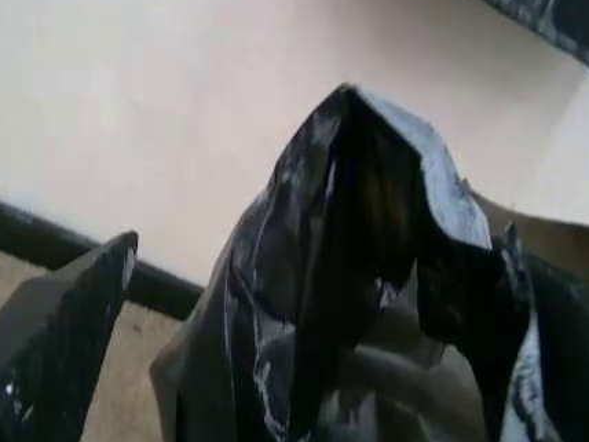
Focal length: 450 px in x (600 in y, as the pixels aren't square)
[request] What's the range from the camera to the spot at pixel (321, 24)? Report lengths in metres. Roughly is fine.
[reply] approximately 0.43 metres
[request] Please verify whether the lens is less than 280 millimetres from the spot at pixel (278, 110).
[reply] no
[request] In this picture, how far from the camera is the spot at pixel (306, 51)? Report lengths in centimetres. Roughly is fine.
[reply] approximately 44 centimetres
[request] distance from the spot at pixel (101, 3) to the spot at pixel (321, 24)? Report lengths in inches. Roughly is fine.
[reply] approximately 8 inches
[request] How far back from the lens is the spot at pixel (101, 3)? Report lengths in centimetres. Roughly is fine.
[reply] approximately 41 centimetres
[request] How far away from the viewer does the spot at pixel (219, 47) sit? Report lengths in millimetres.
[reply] approximately 433 millimetres
